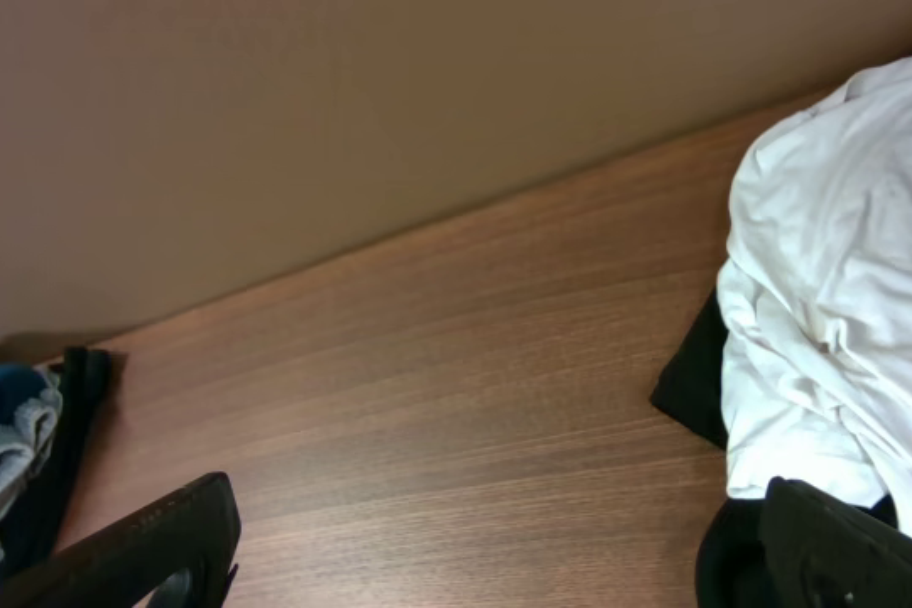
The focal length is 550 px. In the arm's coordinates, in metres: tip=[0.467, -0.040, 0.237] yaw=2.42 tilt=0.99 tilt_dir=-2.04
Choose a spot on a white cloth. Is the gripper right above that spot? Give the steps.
White cloth: pixel (890, 272)
Spot straight below the gripper: (673, 577)
Gap right in the picture ≈ 0.143 m
Gap up in the picture ≈ 0.151 m
Picture right, in the arm's axes = (cos(yaw), sin(yaw)) = (cos(2.42), sin(2.42)) = (-0.751, 0.661)
Picture up, in the arm's axes = (-sin(yaw), cos(yaw)) = (-0.661, -0.751)
Move = gap right × picture right + gap up × picture up = 0.143 × (-0.751, 0.661) + 0.151 × (-0.661, -0.751) = (-0.207, -0.019) m
New position = tip + move = (0.467, -0.040) + (-0.207, -0.019) = (0.260, -0.059) m
Distance to move = √((-0.207)² + (-0.019)²) = 0.208 m
Lined up (within 0.02 m)? 0.208 ≥ 0.02, so no
